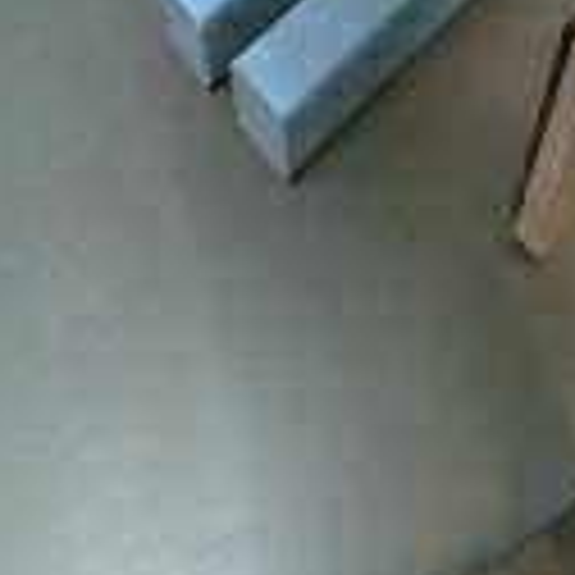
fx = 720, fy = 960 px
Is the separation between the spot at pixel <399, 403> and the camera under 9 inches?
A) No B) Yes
B)

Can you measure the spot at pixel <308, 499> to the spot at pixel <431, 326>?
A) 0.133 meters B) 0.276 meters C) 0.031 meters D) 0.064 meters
C)

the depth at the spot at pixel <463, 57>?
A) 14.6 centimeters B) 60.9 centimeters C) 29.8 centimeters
A)

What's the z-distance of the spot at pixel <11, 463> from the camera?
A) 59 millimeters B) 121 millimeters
B)

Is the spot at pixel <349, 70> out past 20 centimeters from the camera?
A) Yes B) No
B)

